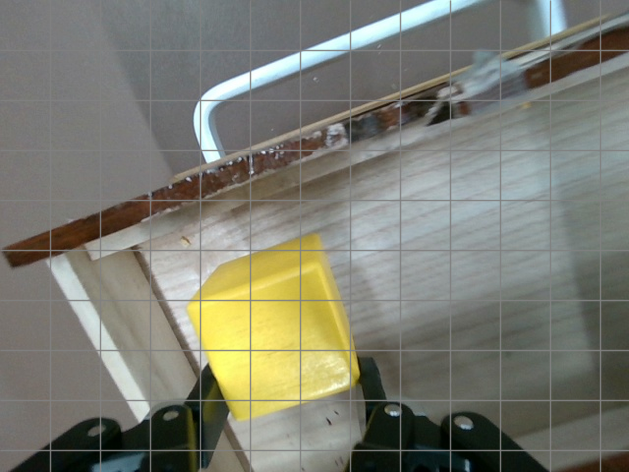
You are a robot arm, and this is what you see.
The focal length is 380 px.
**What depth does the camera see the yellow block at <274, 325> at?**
roughly 0.137 m

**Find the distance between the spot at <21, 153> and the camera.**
roughly 0.304 m

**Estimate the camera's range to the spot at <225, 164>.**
roughly 0.140 m

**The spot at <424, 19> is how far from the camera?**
roughly 0.155 m

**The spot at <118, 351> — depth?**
roughly 0.176 m

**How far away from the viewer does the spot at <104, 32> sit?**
roughly 0.278 m

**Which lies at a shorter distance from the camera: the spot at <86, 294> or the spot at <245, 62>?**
the spot at <86, 294>

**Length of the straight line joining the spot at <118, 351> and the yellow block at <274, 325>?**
roughly 0.088 m

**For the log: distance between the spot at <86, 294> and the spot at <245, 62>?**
roughly 0.204 m

